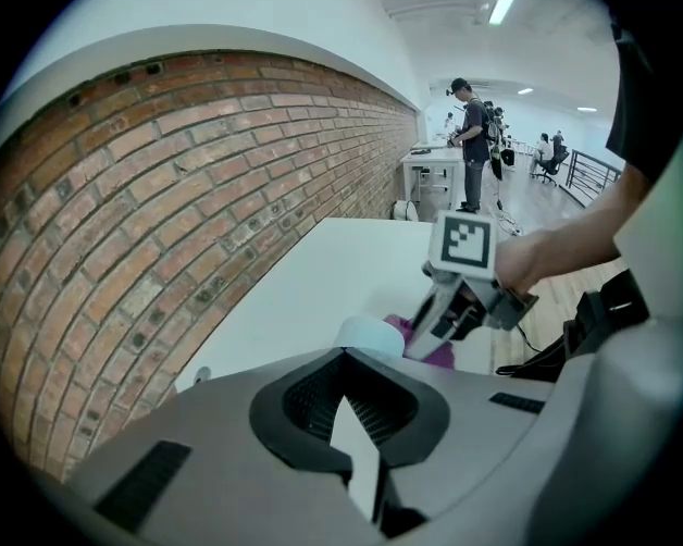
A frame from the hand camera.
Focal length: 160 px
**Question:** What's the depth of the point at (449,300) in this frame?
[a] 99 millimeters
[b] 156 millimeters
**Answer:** [b]

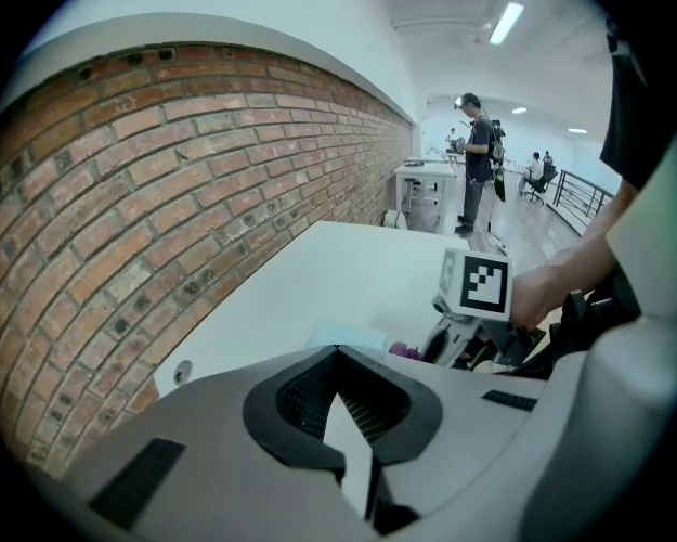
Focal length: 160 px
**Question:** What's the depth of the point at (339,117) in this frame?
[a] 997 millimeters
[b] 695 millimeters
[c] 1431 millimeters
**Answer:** [b]

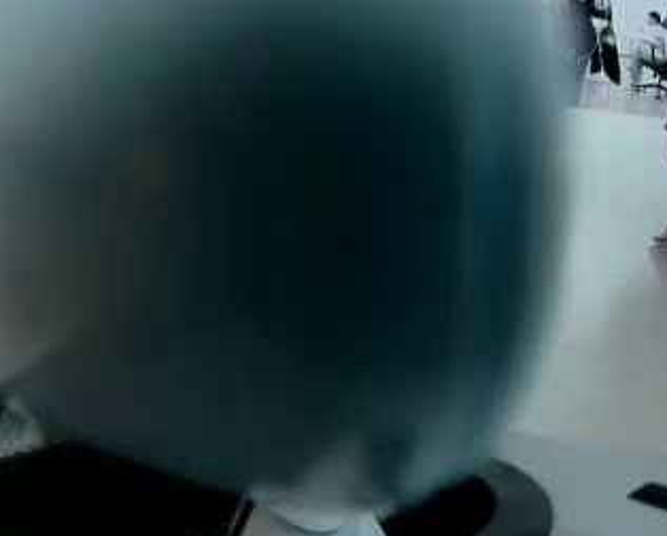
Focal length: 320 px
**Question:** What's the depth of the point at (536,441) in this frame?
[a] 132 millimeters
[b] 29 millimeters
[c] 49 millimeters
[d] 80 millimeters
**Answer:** [a]

